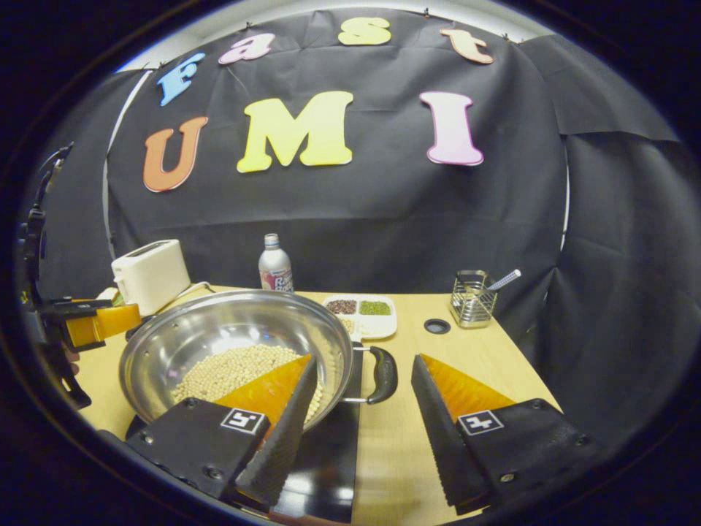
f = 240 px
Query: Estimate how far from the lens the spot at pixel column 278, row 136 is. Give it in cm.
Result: Roughly 58.9 cm.
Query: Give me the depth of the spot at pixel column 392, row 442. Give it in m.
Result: Roughly 0.181 m.
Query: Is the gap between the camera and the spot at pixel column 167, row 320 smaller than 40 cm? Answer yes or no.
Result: Yes.
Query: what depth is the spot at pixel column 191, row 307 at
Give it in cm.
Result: Roughly 28.6 cm.
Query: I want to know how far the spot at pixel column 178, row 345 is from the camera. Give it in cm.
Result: Roughly 24.5 cm.
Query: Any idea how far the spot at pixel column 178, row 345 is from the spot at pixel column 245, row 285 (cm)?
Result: Roughly 51.8 cm.
